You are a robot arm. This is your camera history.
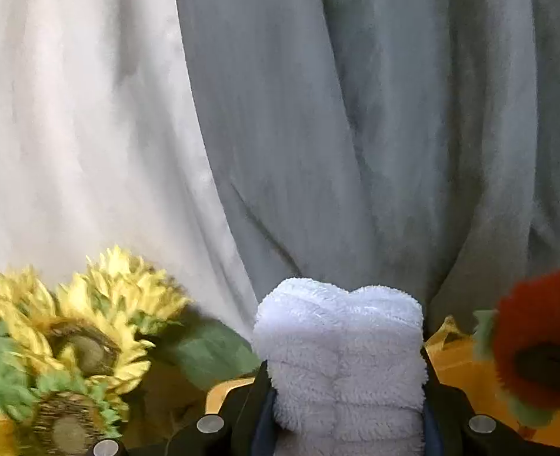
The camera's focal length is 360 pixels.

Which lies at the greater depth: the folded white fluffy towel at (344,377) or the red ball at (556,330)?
The red ball
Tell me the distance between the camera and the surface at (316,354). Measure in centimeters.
About 9.2cm
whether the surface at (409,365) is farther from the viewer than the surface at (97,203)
No
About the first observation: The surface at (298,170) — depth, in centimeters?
About 31.0cm
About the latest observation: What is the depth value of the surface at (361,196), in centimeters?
About 31.3cm
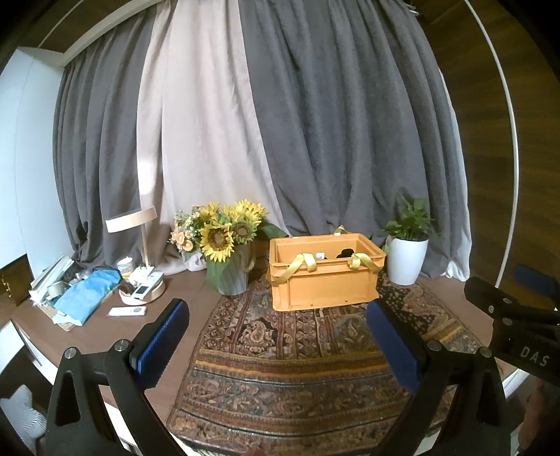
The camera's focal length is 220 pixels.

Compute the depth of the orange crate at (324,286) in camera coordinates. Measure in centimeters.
About 52.5cm
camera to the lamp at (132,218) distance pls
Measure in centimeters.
About 50.5cm
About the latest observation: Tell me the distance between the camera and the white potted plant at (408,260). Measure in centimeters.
About 56.5cm
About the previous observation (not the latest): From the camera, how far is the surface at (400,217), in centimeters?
About 33.6cm
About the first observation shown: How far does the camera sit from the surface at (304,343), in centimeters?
About 9.4cm
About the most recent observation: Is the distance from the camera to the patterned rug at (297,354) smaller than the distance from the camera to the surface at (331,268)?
Yes
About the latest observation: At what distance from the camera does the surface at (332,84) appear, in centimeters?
About 57.3cm
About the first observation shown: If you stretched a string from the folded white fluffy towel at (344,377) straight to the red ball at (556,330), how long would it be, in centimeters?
About 10.6cm
